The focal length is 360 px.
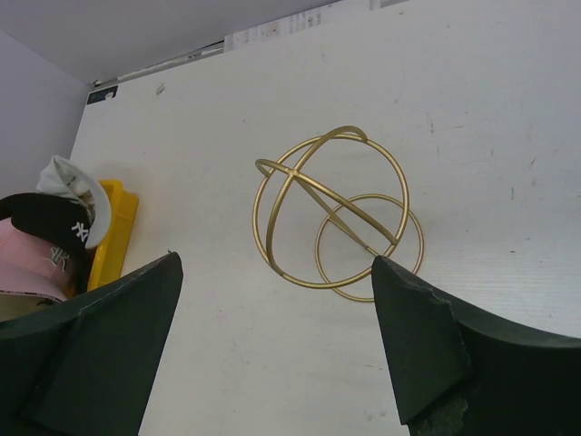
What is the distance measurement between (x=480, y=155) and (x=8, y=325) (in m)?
0.48

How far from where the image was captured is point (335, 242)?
0.49 m

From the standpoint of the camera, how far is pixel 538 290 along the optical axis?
376mm

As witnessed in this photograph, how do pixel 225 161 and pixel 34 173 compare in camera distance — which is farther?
pixel 34 173

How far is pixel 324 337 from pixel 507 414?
1.372 ft

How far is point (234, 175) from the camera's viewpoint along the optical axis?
0.61 m

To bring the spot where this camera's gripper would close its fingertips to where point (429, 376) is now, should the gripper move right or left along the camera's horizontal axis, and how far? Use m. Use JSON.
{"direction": "right", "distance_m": 0.042}

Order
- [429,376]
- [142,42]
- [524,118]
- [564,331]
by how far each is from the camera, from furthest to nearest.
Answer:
[142,42]
[524,118]
[564,331]
[429,376]

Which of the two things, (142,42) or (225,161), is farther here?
(142,42)

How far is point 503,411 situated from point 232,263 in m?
0.52

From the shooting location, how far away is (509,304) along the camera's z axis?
0.38 m

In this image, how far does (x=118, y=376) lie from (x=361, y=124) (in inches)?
19.49

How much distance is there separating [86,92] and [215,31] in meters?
0.44

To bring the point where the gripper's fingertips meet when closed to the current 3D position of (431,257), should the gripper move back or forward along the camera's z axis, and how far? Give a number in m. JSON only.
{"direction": "forward", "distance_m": 0.284}

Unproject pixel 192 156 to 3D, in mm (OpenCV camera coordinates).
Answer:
(-184, -125, 668)

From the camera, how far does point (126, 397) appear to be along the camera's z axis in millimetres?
102

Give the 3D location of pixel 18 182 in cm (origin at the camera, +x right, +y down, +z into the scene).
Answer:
(-61.9, -9.4, 79.9)

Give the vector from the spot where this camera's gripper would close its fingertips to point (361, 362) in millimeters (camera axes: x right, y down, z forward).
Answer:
(93, 155, 286)

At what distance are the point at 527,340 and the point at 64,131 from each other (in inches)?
41.78

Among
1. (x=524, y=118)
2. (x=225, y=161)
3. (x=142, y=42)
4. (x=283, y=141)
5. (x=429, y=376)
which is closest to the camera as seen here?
(x=429, y=376)

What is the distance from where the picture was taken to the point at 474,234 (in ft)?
1.38

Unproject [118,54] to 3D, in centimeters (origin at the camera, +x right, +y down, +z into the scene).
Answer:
(-40.1, -39.2, 81.9)

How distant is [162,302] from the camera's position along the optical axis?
129mm

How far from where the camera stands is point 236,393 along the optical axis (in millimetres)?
496

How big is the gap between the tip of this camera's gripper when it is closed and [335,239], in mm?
352

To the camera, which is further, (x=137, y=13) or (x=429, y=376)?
(x=137, y=13)

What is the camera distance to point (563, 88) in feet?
1.38
